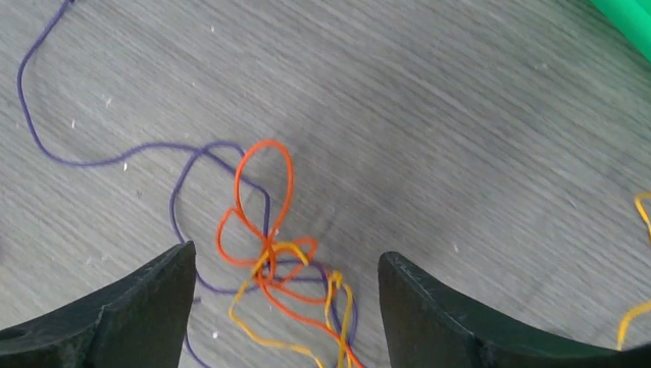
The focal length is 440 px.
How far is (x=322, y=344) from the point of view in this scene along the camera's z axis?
0.209 meters

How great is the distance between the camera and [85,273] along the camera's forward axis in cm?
22.1

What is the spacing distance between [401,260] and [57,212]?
185 mm

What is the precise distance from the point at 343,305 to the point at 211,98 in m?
0.114

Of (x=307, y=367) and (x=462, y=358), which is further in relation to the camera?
(x=307, y=367)

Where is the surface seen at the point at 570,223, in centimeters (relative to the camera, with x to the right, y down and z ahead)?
(10.2, 1.7, 19.0)

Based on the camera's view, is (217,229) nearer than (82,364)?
No

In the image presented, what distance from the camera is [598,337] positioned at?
19.3 centimetres

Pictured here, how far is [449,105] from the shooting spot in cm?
19.1

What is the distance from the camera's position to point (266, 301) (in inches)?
8.27

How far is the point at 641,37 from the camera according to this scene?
15.3 centimetres

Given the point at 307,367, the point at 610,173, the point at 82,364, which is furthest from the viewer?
the point at 307,367

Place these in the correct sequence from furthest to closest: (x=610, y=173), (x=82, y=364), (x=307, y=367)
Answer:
(x=307, y=367)
(x=610, y=173)
(x=82, y=364)

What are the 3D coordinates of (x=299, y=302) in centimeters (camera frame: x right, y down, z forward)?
(-1.3, 5.7, 20.8)

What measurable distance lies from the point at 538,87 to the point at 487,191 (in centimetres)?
4.6

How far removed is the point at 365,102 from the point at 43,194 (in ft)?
0.561

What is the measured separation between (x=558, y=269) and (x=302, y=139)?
12.4 centimetres

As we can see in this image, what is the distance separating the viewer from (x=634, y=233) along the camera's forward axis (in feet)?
0.616

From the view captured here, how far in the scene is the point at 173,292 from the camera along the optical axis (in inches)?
4.70

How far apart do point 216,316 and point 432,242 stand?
0.110 meters

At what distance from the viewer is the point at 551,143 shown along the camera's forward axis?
0.188 m

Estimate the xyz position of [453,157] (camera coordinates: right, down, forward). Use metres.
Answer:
(0.054, -0.011, 0.193)
